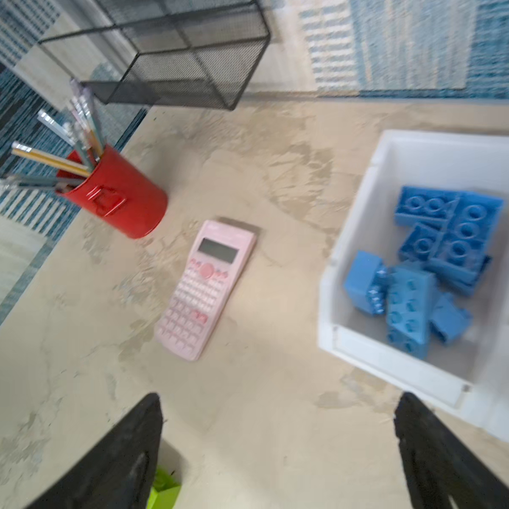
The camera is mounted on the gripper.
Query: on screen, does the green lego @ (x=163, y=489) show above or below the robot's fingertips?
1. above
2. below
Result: 2. below
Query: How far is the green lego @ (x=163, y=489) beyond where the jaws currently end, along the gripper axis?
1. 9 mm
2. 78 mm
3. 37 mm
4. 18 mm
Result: 2. 78 mm
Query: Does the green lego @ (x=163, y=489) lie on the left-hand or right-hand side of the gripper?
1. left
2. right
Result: 1. left
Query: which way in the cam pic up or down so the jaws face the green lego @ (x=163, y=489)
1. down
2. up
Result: 1. down
